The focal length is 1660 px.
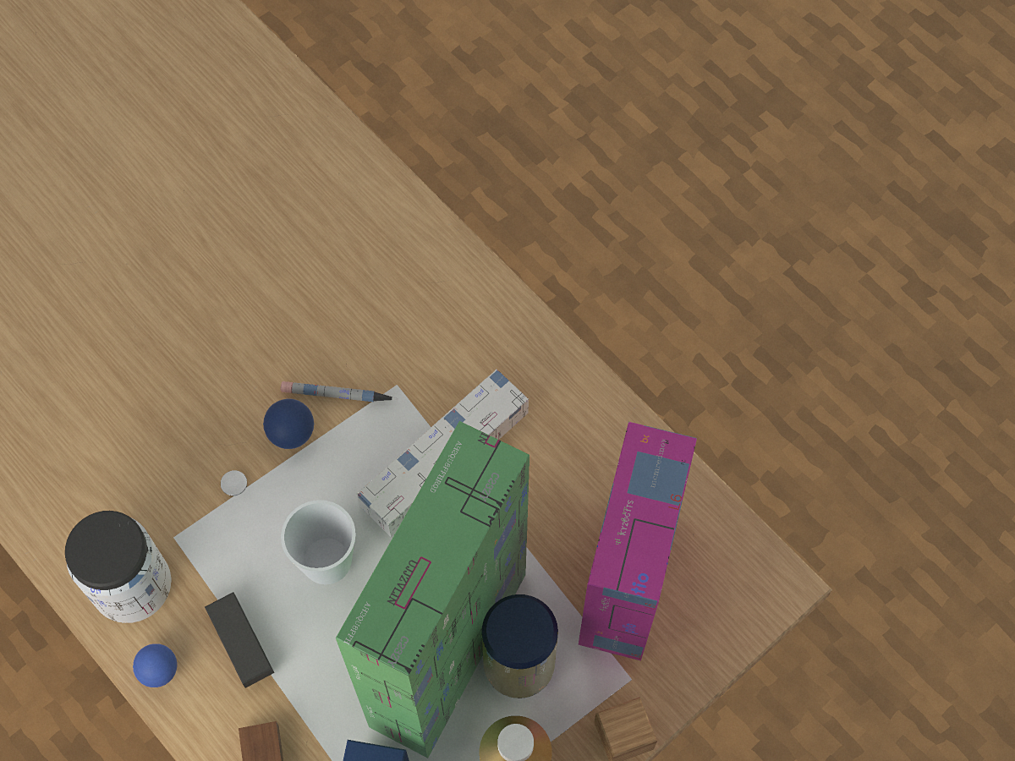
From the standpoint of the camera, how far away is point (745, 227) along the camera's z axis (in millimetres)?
2423

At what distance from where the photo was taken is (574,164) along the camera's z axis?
2.465m

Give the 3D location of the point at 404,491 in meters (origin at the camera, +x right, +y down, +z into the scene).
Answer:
(-0.097, 0.105, 1.570)

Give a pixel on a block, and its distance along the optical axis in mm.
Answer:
(625, 730), 1477 mm

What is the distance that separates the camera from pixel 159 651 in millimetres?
1511

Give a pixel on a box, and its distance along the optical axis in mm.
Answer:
[438,588], 1237 mm

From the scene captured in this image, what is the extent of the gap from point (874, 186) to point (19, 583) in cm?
133.7

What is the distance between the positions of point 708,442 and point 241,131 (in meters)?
0.840

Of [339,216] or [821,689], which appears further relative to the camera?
[821,689]

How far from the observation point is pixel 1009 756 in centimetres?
211.9

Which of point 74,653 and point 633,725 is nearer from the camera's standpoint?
point 633,725

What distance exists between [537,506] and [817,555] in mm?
739

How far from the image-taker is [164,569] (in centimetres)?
153.9

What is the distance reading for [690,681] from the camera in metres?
1.537

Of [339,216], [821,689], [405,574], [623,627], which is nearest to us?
[405,574]

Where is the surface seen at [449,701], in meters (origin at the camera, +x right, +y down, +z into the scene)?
(-0.051, 0.285, 1.473)

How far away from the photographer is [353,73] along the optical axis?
252.9 centimetres

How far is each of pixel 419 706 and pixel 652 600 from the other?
20.8 cm

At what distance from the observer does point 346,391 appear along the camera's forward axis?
5.377ft
